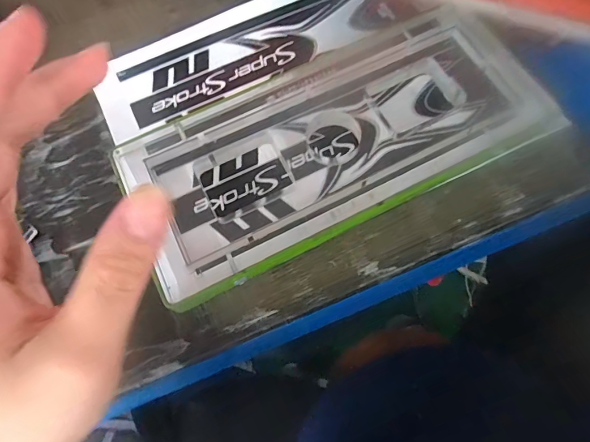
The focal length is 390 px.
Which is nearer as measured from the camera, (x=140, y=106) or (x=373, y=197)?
(x=373, y=197)

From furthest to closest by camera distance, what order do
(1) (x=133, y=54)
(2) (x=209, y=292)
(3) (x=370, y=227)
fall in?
(1) (x=133, y=54), (3) (x=370, y=227), (2) (x=209, y=292)

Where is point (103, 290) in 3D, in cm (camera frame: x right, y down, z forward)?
(-5.8, 2.1, 12.2)

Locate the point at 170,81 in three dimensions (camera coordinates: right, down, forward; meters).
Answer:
(-0.107, -0.121, 0.349)

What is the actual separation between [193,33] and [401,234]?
26.0 cm

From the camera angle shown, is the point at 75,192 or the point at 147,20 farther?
the point at 147,20

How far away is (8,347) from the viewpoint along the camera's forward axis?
12.2 cm

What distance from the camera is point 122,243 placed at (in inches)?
4.92

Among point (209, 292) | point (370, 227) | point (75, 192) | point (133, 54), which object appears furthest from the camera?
point (133, 54)

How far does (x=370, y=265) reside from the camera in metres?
0.275

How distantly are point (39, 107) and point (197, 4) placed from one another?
0.282m

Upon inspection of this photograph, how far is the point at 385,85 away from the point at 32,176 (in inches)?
11.42

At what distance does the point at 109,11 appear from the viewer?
392mm

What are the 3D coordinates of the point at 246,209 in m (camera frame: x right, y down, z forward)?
(-0.035, -0.008, 0.291)

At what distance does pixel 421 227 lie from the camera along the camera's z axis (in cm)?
28.4

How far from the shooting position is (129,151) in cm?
31.4

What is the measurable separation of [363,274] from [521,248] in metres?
0.454

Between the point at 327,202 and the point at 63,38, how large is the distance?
0.980ft

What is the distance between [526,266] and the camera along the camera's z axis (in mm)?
609

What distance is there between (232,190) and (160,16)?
8.04 inches

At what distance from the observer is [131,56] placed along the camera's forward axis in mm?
356

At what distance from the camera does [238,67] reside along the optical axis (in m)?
0.348
